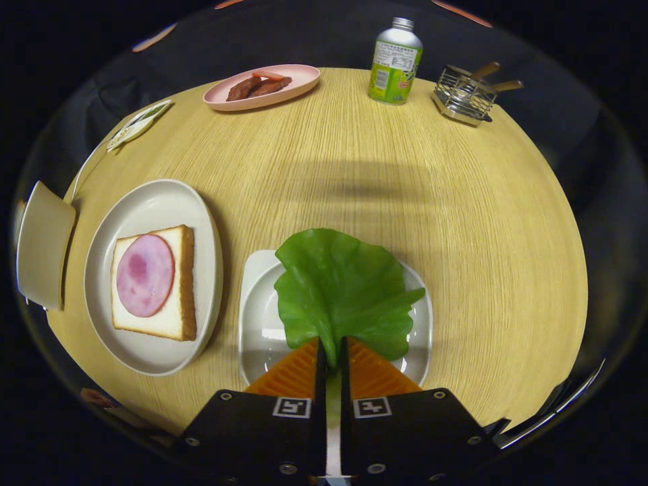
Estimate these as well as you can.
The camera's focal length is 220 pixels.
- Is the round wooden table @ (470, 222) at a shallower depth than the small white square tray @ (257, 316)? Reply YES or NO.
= NO
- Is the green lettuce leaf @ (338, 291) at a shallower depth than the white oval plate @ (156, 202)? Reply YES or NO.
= YES
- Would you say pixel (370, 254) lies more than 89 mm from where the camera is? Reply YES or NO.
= YES
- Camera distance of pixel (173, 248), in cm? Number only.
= 15.8
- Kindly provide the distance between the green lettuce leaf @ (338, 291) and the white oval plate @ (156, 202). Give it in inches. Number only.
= 8.6
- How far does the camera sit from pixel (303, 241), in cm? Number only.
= 15.6
